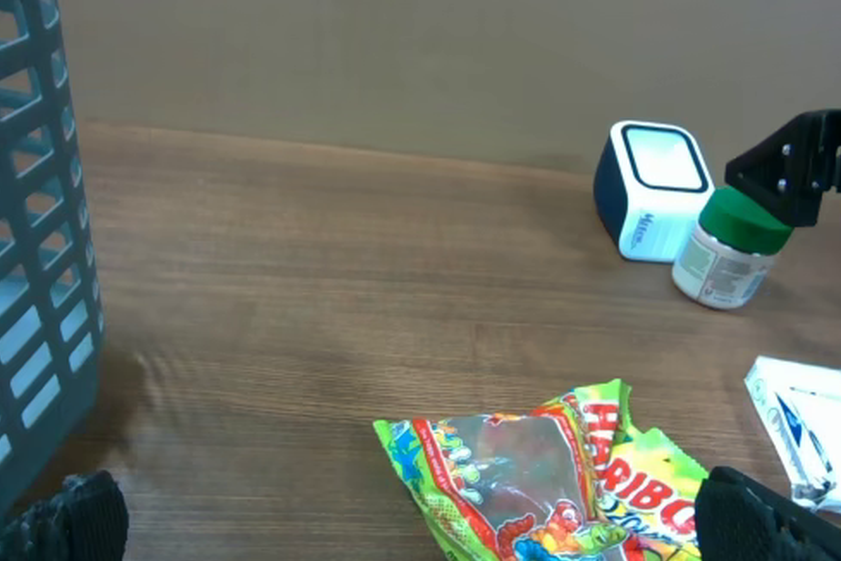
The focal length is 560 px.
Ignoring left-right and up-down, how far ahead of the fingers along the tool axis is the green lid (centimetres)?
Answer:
Looks like 33.9 cm.
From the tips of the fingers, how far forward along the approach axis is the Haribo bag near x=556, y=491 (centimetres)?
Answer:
Approx. 13.0 cm.
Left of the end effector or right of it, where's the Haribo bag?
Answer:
Easy: right.
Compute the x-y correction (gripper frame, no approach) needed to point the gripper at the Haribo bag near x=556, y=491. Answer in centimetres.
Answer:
Shift 6.8 cm right and 12.6 cm down.
